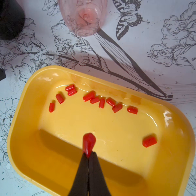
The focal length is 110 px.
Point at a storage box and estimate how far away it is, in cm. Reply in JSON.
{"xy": [19, 119], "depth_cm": 17.7}
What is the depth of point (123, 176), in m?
0.199
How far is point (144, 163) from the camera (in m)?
0.196
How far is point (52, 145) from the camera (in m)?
0.223
